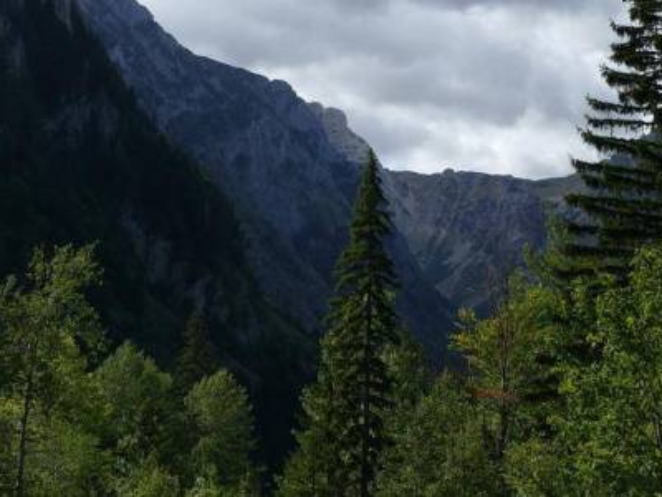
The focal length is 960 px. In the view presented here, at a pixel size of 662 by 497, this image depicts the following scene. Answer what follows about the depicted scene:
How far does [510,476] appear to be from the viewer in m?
29.3

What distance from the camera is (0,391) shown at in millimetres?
42153

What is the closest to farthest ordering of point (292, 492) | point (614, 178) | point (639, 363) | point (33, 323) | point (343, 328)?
point (639, 363) → point (614, 178) → point (33, 323) → point (343, 328) → point (292, 492)

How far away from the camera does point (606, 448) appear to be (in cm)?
1733

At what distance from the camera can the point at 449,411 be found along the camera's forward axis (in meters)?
43.0

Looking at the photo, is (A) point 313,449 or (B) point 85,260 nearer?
(B) point 85,260

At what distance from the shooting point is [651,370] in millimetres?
17255

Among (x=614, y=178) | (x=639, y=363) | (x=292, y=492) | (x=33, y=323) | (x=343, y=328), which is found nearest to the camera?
(x=639, y=363)

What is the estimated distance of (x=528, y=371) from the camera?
4201 centimetres

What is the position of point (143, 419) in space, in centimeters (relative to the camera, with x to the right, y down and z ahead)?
(-1364, 1245, 7015)

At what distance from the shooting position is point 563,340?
2304 cm

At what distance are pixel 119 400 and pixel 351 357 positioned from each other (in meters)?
32.0

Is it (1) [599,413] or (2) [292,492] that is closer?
(1) [599,413]

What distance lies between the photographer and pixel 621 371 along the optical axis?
694 inches

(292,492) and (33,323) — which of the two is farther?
(292,492)

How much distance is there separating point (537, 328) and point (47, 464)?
21.0m

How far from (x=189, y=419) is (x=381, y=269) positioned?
37.9 meters

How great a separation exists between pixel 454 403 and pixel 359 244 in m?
8.56

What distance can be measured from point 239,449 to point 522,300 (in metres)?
43.3

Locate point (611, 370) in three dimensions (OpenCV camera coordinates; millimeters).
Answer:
(5256, 2277, 18052)

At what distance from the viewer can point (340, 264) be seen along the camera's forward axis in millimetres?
43937

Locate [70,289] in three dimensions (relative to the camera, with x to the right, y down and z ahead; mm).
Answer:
(-9947, 1548, 36863)

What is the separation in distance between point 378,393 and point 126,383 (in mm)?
29789
